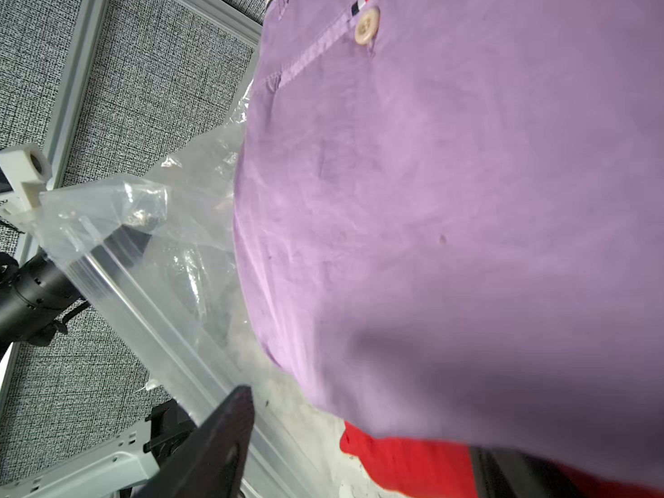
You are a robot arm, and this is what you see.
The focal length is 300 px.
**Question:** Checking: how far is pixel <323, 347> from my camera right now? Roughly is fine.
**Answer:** Estimated at 11 cm.

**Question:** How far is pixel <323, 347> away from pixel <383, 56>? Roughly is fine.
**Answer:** About 11 cm.

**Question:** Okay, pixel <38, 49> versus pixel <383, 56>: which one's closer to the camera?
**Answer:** Pixel <383, 56> is nearer.

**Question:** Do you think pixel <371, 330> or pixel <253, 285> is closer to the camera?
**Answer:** Pixel <371, 330>, I think.

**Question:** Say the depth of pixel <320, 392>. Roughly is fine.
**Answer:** Depth: 11 cm.

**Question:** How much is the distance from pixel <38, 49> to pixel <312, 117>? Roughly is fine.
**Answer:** About 79 cm apart.

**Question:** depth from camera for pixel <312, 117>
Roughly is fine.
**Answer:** That's 13 cm.

